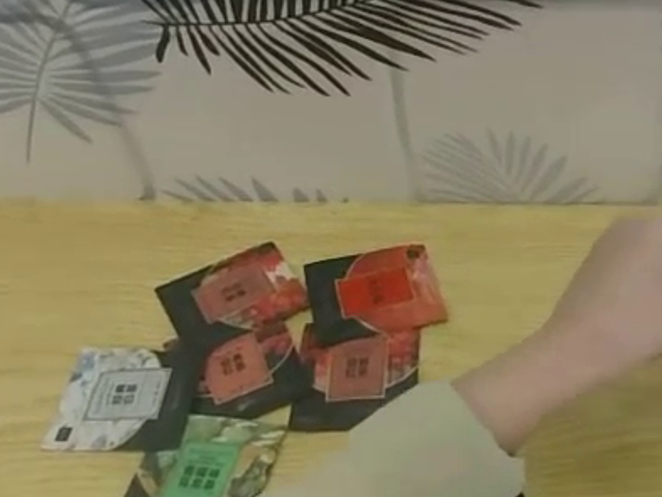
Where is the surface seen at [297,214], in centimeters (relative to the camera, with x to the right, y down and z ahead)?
(-2.4, -2.9, 69.1)

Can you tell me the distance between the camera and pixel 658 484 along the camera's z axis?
48.4 cm

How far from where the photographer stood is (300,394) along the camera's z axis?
580 millimetres

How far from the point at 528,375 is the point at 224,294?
0.306m

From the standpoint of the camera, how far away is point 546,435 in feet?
1.696

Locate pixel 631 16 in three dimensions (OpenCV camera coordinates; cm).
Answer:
(18.4, -16.0, 51.2)

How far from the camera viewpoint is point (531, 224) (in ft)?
2.097

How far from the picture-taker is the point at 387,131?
62.6cm

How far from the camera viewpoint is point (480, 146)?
61.7 cm

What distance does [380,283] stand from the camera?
62.0 cm

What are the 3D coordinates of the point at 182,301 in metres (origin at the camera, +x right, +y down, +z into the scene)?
(-0.100, 0.041, 0.649)

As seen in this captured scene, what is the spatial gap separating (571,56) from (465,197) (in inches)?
6.19

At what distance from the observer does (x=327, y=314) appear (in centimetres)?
61.5

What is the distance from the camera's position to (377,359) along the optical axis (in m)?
0.580
